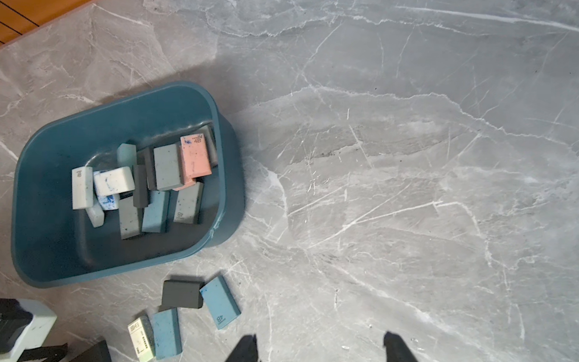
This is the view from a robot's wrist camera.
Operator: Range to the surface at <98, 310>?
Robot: about 37 centimeters
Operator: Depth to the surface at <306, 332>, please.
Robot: about 29 centimeters
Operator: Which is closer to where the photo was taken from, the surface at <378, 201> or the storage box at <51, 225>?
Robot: the surface at <378, 201>
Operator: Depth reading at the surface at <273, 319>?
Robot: about 30 centimeters
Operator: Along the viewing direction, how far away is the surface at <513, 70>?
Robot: about 27 centimeters
